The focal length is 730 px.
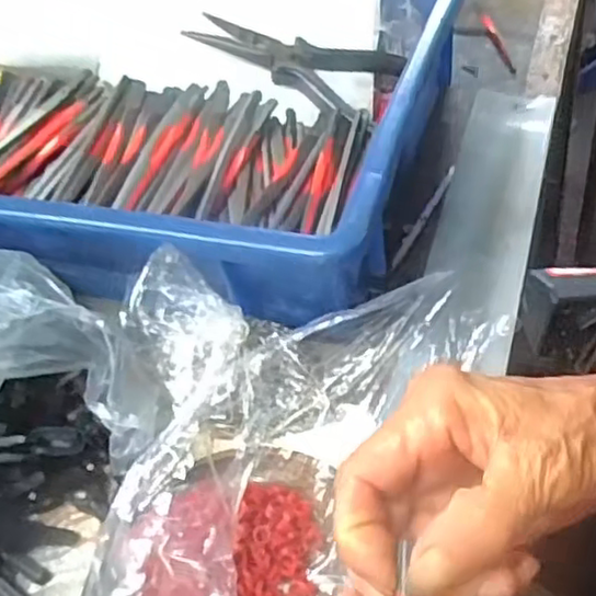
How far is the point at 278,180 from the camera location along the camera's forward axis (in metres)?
0.371

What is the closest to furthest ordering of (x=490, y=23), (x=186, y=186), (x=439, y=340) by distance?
(x=439, y=340), (x=186, y=186), (x=490, y=23)

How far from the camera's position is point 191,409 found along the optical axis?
0.331 meters

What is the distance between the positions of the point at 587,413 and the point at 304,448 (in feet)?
0.475

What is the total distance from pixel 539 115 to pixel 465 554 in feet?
1.103

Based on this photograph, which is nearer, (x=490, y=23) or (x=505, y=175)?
(x=505, y=175)

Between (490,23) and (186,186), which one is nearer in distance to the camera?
(186,186)

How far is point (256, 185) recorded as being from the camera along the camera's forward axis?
379mm

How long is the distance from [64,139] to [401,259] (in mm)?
194

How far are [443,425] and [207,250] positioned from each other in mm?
138

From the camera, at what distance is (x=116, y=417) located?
0.311 m

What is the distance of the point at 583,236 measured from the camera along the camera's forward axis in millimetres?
1321

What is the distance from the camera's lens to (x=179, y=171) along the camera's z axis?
386 millimetres

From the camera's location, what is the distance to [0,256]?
353 millimetres

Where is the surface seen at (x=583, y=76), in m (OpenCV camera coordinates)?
(0.587, -0.455, 1.423)

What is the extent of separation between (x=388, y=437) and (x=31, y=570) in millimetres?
176

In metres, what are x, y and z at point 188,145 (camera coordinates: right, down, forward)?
(-0.055, -0.080, 0.393)

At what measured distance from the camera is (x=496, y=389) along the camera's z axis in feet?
0.784

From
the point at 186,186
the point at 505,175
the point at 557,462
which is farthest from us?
the point at 505,175

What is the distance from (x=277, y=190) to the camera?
37.0 cm

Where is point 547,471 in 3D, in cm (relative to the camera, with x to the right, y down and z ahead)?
(7.6, 5.3, 21.3)

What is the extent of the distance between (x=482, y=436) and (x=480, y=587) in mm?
47
